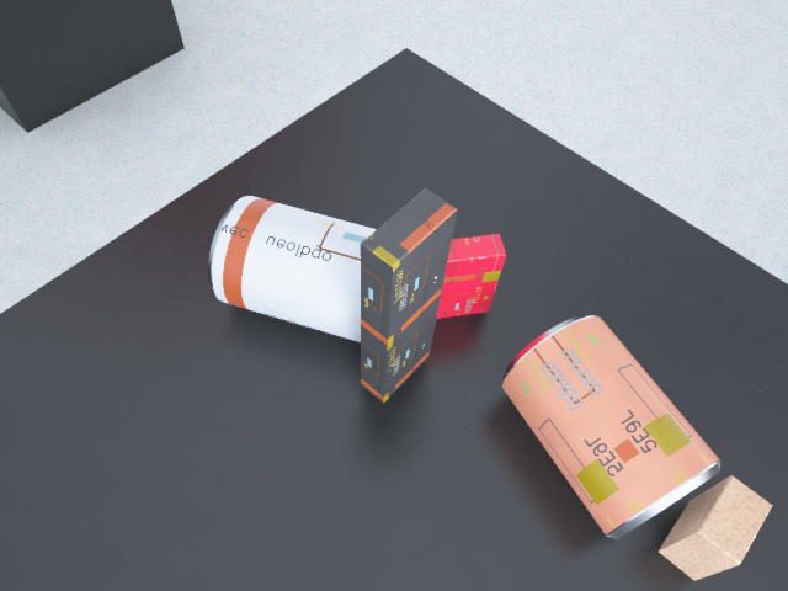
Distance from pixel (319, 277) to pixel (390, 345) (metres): 0.067m
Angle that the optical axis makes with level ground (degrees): 57 deg
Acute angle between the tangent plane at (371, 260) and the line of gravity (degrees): 1 deg
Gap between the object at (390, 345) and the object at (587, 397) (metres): 0.051m
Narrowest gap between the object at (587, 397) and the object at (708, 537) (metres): 0.005m
